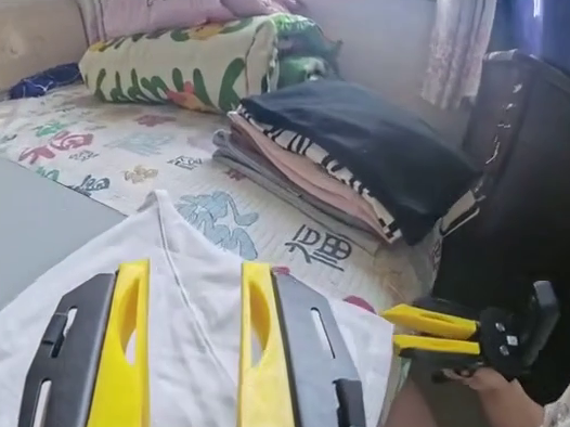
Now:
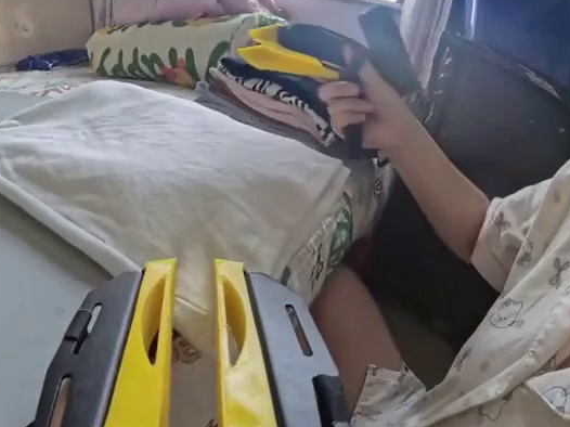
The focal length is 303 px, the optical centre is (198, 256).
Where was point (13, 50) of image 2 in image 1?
[4, 75]
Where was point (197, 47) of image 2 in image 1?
[206, 66]
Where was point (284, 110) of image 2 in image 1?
[332, 188]
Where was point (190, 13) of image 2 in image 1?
[191, 21]
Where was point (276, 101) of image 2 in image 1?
[322, 173]
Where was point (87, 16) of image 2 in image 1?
[78, 26]
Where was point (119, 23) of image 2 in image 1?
[112, 36]
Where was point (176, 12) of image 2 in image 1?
[174, 20]
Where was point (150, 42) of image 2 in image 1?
[149, 62]
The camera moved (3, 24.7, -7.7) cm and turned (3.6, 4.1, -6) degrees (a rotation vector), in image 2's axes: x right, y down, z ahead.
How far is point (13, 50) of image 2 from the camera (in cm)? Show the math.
Match in image 1: (4, 75)
Lens distortion: too large to triangulate
Depth by eye ≈ 186.2 cm
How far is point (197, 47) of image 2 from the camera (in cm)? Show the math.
Match in image 1: (206, 66)
Lens distortion: too large to triangulate
Depth by eye ≈ 105.5 cm
